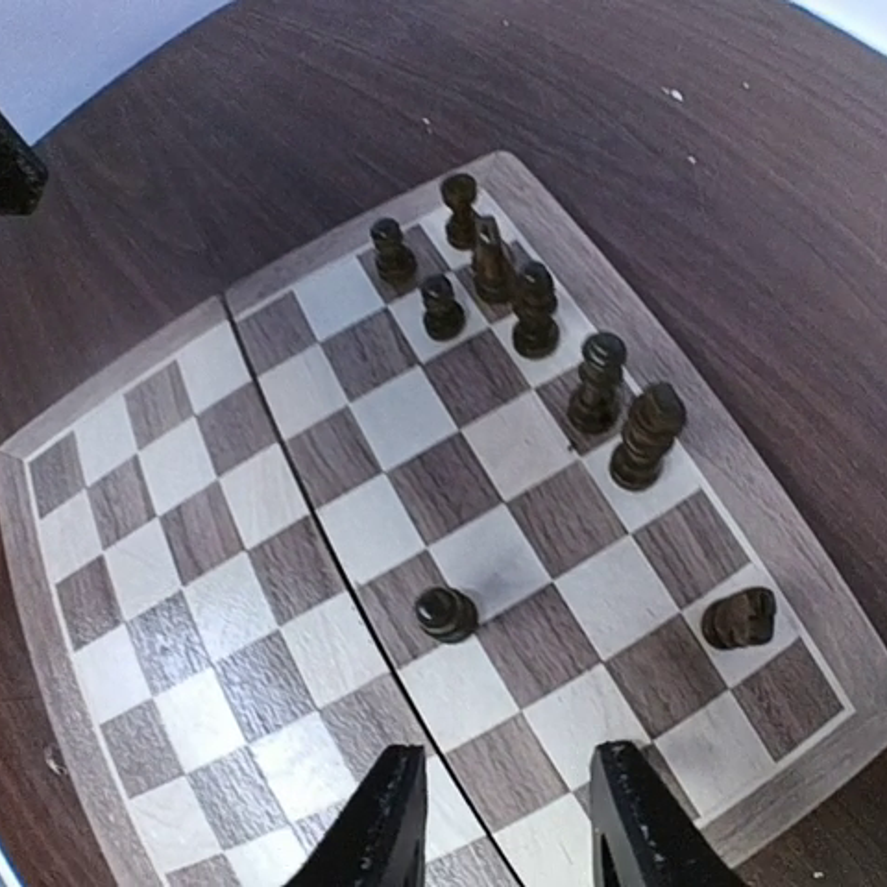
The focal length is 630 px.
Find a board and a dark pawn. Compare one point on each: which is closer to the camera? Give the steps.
Board: at (315, 462), depth ≈ 21.7 cm
Dark pawn: at (656, 420), depth ≈ 16.2 cm
Depths: 16.2 < 21.7
Closer: dark pawn
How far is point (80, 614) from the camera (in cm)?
20.3
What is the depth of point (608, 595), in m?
0.194
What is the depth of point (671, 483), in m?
0.206
